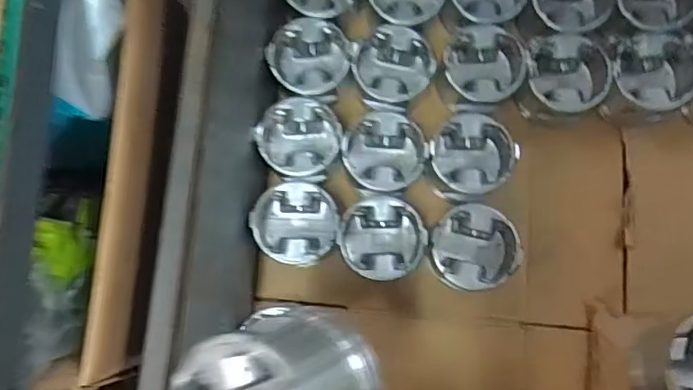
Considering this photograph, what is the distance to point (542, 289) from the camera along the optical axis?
27.42 inches

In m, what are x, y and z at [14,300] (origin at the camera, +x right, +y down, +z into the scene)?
(-0.210, 0.067, 0.336)

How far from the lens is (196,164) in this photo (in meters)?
0.45

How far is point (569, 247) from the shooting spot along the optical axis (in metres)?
0.71

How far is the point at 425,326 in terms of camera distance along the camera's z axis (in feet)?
2.36

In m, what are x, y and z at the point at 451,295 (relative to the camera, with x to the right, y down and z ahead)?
(0.141, 0.136, 0.713)

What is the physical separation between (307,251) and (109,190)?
261mm

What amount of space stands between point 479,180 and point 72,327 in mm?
463

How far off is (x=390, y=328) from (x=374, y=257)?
14.1cm

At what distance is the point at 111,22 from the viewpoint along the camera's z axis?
43.6 centimetres

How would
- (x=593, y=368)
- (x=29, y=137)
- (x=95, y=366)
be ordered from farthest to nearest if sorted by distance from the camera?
1. (x=593, y=368)
2. (x=95, y=366)
3. (x=29, y=137)

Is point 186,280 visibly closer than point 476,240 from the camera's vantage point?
Yes

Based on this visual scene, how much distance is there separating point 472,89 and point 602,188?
226mm

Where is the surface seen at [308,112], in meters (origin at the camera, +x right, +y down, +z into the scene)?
(-0.049, -0.105, 0.676)

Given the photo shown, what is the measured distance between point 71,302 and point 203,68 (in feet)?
0.74

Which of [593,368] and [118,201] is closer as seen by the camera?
[118,201]

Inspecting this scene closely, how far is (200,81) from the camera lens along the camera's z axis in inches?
18.26

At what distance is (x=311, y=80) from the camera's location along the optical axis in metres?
0.68

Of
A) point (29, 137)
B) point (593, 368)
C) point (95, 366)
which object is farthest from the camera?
point (593, 368)

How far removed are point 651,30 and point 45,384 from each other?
29.77 inches

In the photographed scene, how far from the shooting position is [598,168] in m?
0.73

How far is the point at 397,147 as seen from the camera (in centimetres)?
70.5
